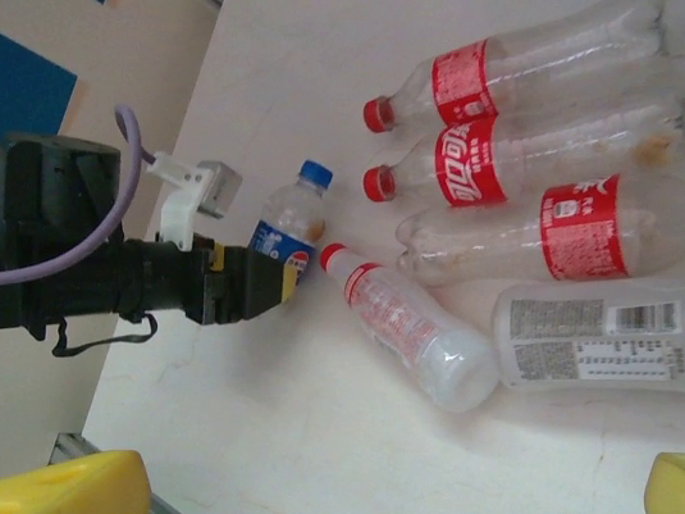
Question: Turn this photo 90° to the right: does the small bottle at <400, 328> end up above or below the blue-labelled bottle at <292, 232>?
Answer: below

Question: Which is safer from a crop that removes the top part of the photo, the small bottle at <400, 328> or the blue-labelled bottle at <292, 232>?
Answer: the small bottle

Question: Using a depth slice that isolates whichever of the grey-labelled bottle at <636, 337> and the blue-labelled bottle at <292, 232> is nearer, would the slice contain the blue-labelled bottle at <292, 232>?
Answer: no

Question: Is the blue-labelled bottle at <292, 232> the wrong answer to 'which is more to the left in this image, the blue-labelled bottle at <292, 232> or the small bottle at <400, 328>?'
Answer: no

